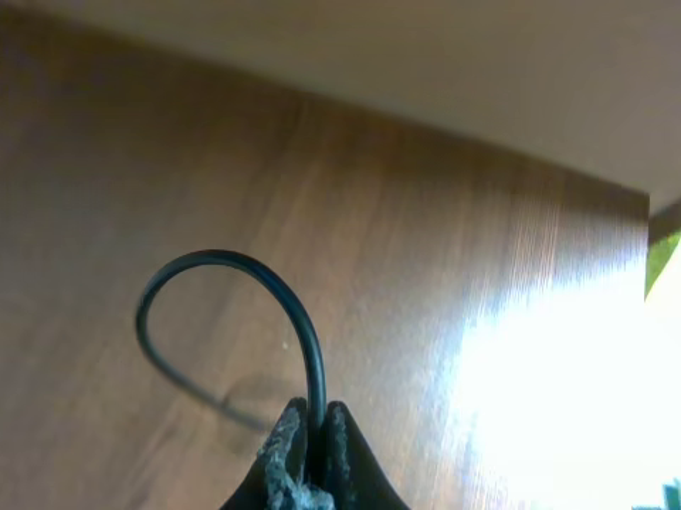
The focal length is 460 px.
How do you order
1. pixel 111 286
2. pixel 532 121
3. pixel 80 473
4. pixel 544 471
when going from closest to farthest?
1. pixel 80 473
2. pixel 544 471
3. pixel 111 286
4. pixel 532 121

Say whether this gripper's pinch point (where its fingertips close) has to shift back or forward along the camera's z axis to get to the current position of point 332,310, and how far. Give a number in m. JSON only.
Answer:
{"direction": "forward", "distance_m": 0.333}

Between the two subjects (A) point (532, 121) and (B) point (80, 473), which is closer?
(B) point (80, 473)

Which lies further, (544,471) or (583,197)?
(583,197)

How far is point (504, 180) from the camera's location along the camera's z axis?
1.635 feet

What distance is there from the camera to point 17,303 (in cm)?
40.5

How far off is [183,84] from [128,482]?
40.7 cm

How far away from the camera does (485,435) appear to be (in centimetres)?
39.7

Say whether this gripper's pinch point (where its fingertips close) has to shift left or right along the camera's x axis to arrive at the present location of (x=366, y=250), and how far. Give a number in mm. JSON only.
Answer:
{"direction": "right", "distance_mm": 29}

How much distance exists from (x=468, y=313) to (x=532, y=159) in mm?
198

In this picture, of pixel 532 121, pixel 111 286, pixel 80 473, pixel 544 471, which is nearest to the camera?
pixel 80 473

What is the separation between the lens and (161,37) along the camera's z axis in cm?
52.3

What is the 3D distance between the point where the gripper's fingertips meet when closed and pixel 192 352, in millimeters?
336

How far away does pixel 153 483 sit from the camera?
36.0 cm

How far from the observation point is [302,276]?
43.8 cm

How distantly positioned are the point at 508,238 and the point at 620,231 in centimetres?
12.2

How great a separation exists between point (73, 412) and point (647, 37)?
0.555 metres

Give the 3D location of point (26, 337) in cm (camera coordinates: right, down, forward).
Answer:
(-27.9, 7.4, 39.5)

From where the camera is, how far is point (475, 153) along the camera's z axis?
20.02 inches

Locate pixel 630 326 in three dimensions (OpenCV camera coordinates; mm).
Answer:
(276, 68, 447)

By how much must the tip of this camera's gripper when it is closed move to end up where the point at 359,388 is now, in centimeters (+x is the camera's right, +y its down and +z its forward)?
(2.0, 8.2, 30.8)

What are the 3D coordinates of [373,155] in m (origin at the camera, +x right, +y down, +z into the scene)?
(0.035, -0.108, 0.497)

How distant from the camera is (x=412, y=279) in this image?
0.446m

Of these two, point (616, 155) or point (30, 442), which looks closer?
point (30, 442)

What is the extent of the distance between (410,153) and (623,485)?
36.0 cm

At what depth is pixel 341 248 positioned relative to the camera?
45.2 centimetres

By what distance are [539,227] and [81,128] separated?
495 millimetres
